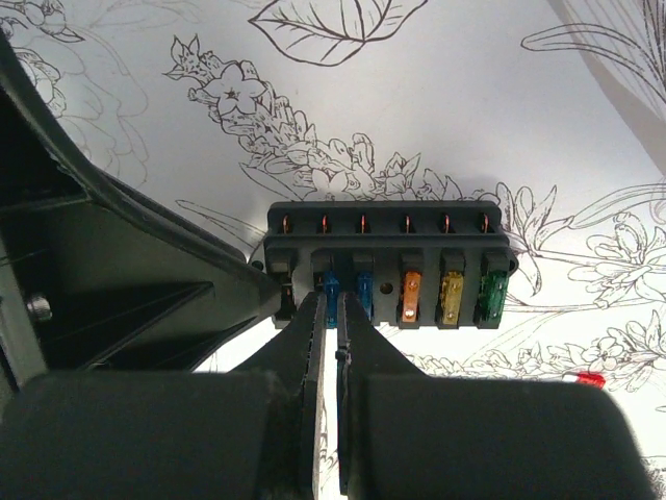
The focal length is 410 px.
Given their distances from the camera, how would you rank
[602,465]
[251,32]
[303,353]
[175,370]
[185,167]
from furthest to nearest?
1. [185,167]
2. [251,32]
3. [175,370]
4. [303,353]
5. [602,465]

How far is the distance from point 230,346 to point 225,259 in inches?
3.51

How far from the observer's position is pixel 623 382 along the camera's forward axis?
0.675ft

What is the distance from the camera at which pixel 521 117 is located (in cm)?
15.5

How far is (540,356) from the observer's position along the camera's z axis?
200 millimetres

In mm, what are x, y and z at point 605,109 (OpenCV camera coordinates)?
(102, -54, 153)

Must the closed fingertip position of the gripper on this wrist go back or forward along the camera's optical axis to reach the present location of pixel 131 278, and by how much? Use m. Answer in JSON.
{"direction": "back", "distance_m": 0.042}

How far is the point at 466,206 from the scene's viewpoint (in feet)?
0.536

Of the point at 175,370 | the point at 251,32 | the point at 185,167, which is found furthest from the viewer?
the point at 185,167

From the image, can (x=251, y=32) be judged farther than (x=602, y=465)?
Yes

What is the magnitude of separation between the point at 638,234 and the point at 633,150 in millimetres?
38

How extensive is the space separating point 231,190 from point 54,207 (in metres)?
0.089

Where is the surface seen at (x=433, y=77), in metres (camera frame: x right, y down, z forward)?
(0.036, -0.065, 0.150)

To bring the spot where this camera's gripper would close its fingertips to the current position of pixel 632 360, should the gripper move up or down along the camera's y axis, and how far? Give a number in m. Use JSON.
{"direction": "down", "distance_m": 0.036}

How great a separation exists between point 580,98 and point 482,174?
4.4cm

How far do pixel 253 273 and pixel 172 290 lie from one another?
2.9 centimetres

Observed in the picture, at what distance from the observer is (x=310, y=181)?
0.550 feet

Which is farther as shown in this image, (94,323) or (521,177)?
(521,177)

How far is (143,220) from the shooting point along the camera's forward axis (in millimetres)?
98

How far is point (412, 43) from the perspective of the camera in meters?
0.146

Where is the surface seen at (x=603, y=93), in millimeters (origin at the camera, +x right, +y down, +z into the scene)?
(100, -59, 151)

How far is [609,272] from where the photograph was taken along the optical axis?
18.1 cm

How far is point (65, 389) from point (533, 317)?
19.6 centimetres

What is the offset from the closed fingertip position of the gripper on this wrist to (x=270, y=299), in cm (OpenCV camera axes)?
(-1.9, -0.1, 0.2)

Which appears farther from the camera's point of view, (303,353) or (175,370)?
(175,370)

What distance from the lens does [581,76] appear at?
0.149 m

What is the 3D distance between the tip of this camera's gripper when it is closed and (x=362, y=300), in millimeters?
15
